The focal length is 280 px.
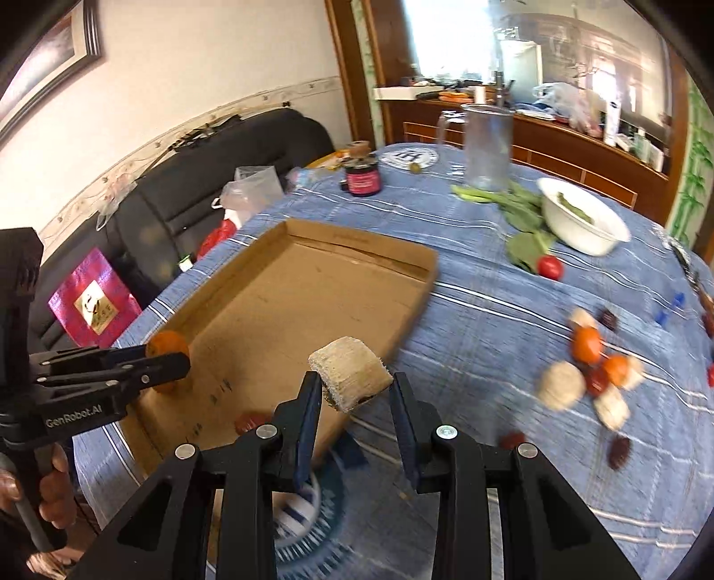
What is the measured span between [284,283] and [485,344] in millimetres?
217

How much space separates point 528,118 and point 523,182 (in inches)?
18.69

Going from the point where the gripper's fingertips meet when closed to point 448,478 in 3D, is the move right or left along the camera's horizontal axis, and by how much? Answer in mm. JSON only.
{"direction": "right", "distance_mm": 23}

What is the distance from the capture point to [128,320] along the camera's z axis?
73.2 cm

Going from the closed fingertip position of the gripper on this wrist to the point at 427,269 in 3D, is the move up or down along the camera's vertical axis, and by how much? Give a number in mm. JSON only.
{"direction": "up", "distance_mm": 73}

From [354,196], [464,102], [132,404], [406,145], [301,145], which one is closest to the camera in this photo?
[132,404]

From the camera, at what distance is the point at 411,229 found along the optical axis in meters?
0.34

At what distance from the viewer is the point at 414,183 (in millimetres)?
429

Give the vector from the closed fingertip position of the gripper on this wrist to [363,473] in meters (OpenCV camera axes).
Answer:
(0.006, 0.075, 0.031)

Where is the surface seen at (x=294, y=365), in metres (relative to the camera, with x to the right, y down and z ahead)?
(-0.049, 0.049, 0.224)

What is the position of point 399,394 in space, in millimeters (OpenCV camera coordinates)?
(17, 32, 97)

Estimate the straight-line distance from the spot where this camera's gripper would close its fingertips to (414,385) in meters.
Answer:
0.09

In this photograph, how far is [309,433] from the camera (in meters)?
0.08

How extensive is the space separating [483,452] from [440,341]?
0.526 ft

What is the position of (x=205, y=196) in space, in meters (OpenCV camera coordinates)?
(-0.594, -0.450, 0.925)

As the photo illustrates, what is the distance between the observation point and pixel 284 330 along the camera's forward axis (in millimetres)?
253

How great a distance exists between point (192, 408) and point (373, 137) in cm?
157.6

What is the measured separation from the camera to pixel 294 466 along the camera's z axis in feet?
0.21

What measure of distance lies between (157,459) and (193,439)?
4.4 cm

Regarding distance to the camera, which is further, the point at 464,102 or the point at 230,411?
the point at 464,102

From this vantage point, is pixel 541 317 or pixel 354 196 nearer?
pixel 541 317

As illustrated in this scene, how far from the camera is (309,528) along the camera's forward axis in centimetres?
13.7

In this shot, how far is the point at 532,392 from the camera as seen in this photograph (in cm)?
17.3

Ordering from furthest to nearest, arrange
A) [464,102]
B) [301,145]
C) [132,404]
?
[301,145]
[464,102]
[132,404]

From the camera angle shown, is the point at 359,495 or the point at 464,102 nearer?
the point at 359,495

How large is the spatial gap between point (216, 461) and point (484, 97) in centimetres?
112.5

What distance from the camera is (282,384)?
21.3 centimetres
